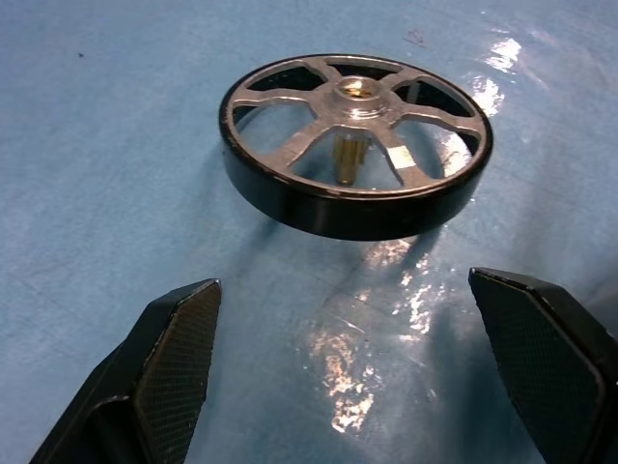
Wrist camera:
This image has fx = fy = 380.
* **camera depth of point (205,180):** 147 mm
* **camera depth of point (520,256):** 136 mm
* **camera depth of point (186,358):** 77 mm
